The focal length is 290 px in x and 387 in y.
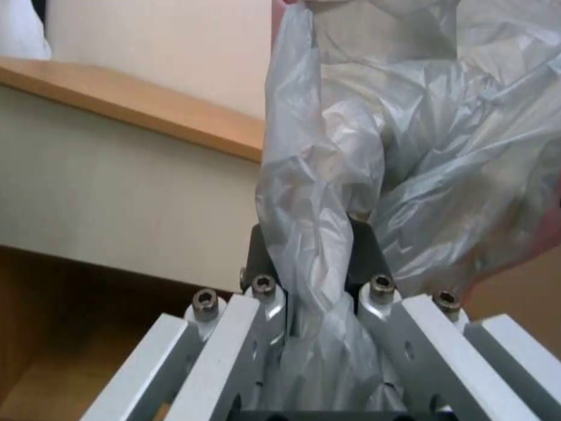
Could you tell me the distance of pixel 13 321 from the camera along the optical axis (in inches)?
16.43

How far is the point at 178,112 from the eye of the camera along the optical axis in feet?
1.315

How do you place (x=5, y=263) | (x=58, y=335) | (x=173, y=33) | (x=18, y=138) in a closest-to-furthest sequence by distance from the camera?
(x=18, y=138)
(x=5, y=263)
(x=58, y=335)
(x=173, y=33)

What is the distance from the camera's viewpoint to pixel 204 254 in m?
0.393

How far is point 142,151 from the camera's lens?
1.134 ft

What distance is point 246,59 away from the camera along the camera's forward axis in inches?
25.46

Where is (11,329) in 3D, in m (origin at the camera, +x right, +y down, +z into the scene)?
(-0.388, 0.129, 0.417)

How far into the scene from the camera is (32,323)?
18.30 inches

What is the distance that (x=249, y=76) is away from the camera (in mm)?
656

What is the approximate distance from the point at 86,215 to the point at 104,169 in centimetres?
5.2

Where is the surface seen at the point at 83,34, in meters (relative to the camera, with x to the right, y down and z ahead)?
(-0.400, -0.268, 0.589)

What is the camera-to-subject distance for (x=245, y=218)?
1.273ft

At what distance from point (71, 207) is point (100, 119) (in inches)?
3.58

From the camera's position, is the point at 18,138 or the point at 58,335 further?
the point at 58,335

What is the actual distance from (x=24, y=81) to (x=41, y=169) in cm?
7.4

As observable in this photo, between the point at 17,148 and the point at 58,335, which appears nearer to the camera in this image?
the point at 17,148

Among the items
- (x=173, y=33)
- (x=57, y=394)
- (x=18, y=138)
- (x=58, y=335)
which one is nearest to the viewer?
(x=18, y=138)

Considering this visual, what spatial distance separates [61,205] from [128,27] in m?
0.375

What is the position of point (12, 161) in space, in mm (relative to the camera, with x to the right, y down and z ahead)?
(-304, -42, 329)

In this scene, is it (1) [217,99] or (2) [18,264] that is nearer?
(2) [18,264]

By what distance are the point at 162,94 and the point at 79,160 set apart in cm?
20.9

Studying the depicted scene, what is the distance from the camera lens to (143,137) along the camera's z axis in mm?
341

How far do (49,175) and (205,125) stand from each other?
0.607 ft
